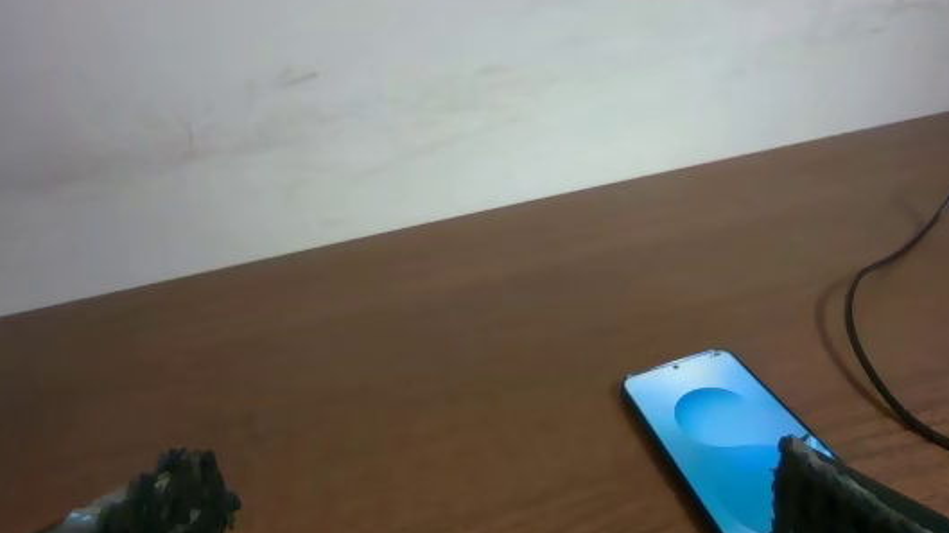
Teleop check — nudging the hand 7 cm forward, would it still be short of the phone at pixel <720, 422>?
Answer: Yes.
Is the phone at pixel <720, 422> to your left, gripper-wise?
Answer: No.
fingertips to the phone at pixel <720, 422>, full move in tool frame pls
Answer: Right: 12.0 cm, down: 14.2 cm and forward: 18.1 cm.
